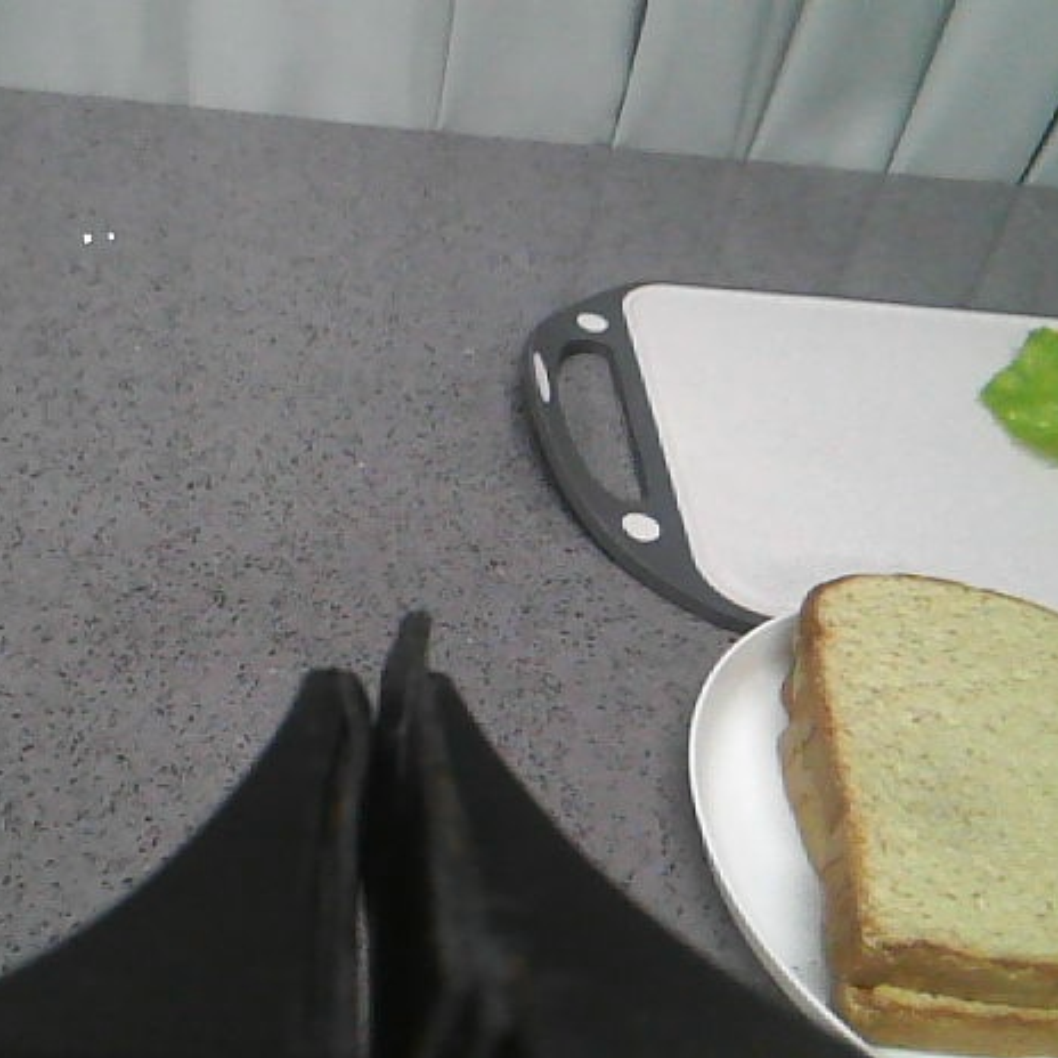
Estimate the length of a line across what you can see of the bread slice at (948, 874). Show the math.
True size ≈ 14.4 cm
Endpoints: (948, 582), (948, 1047)
Size in pixels = 1047 - 582 = 465 px
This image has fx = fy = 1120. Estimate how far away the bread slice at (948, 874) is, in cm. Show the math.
Distance from the camera = focal length × true size / size in pixels = 1120 × 14.4 / 465 = 34.7 cm
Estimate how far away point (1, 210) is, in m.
0.589
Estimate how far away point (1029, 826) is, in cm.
30.3
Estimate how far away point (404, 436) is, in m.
0.478
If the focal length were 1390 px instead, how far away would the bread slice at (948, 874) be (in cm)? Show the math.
Distance from the camera = focal length × true size / size in pixels = 1390 × 14.4 / 465 = 43.0 cm
